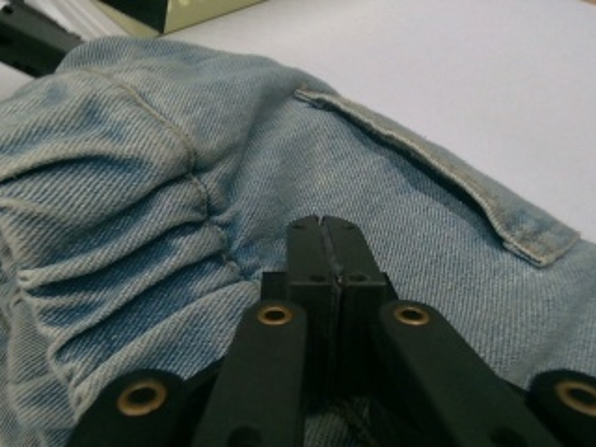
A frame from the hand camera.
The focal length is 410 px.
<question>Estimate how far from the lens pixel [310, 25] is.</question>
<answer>318 mm</answer>
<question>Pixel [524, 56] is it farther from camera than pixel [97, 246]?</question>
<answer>yes</answer>
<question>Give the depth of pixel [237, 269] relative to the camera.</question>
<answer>125 mm</answer>
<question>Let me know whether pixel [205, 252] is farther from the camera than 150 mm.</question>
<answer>no</answer>
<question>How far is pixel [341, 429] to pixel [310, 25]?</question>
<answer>306 mm</answer>
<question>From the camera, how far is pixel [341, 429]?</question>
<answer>85 mm</answer>
